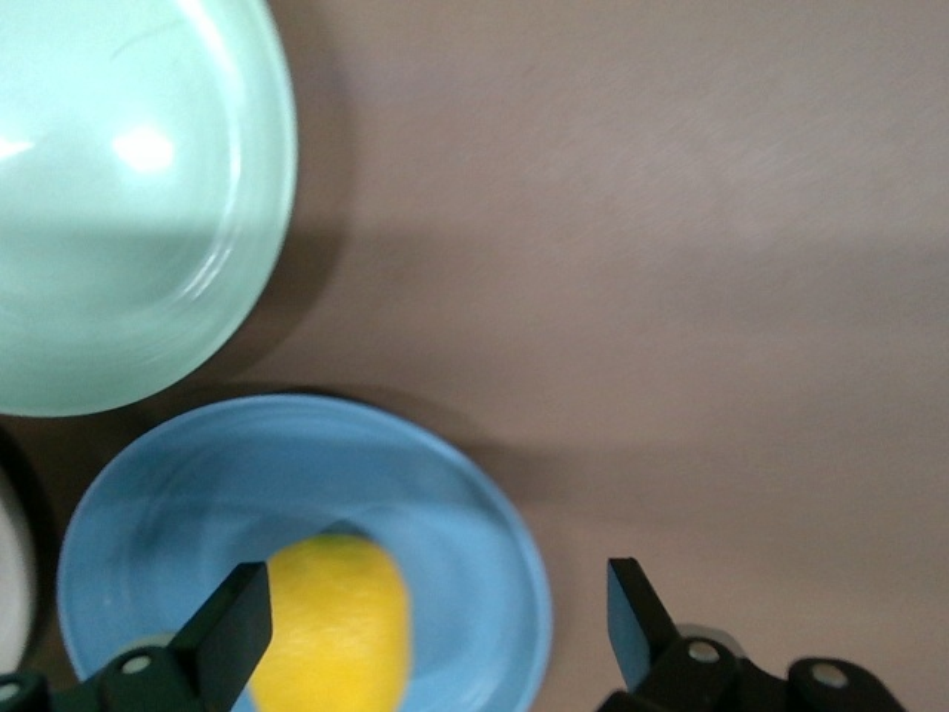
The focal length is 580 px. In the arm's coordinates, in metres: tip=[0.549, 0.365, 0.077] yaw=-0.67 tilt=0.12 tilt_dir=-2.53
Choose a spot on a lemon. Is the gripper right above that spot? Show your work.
Lemon: at (334, 623)
Spot straight below the gripper: (454, 471)
Error right in the picture ≈ -0.040 m
Error up in the picture ≈ -0.039 m
Picture right, in the arm's axes = (cos(yaw), sin(yaw)) = (cos(-0.67), sin(-0.67)) = (0.784, -0.621)
Picture up, in the arm's axes = (-sin(yaw), cos(yaw)) = (0.621, 0.784)
Move = error right · picture right + error up · picture up = -0.040 · (0.784, -0.621) + (-0.039) · (0.621, 0.784) = (-0.056, -0.006) m
New position = tip + move = (0.549, 0.365) + (-0.056, -0.006) = (0.493, 0.359) m
Distance to move = √((-0.056)² + (-0.006)²) = 0.056 m
Lined up (within 0.02 m)? 0.056 ≥ 0.02, so no
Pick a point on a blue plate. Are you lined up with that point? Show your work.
Blue plate: at (445, 490)
Spot straight below the gripper: (454, 471)
Error right in the picture ≈ -0.003 m
Error up in the picture ≈ -0.009 m
Picture right, in the arm's axes = (cos(yaw), sin(yaw)) = (cos(-0.67), sin(-0.67)) = (0.784, -0.621)
Picture up, in the arm's axes = (-sin(yaw), cos(yaw)) = (0.621, 0.784)
Move = error right · picture right + error up · picture up = -0.003 · (0.784, -0.621) + (-0.009) · (0.621, 0.784) = (-0.008, -0.005) m
New position = tip + move = (0.549, 0.365) + (-0.008, -0.005) = (0.541, 0.360) m
Distance to move = √((-0.008)² + (-0.005)²) = 0.009 m
Lined up (within 0.02 m)? 0.009 < 0.02, so yes
